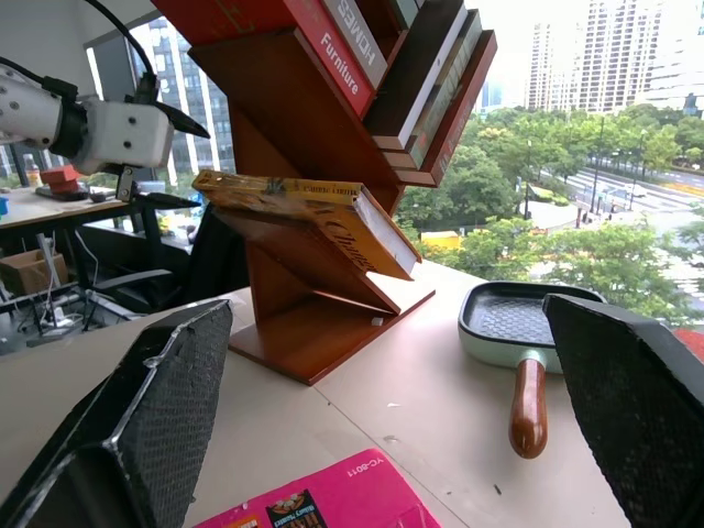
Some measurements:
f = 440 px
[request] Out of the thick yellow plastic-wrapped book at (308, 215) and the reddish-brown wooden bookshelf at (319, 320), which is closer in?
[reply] thick yellow plastic-wrapped book
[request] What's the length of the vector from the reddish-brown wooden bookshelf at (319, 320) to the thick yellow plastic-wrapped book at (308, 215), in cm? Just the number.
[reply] 22
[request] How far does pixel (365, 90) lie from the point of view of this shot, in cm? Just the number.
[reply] 46
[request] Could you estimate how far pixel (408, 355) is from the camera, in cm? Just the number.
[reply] 50
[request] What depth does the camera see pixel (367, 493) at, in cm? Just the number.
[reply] 30
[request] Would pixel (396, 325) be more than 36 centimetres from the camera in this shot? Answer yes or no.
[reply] yes
